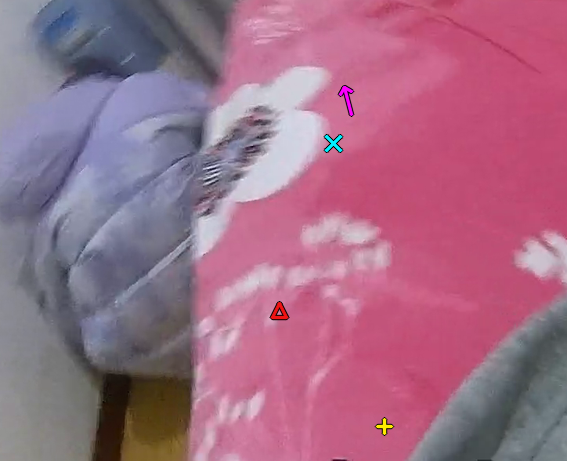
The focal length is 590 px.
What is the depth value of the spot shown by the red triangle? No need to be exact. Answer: 32cm.
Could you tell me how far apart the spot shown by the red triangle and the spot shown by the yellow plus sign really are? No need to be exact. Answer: 11cm.
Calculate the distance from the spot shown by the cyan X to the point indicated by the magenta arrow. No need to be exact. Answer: 8cm.
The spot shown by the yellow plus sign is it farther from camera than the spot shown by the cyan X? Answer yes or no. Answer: No.
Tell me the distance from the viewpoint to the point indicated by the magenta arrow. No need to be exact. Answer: 47cm.
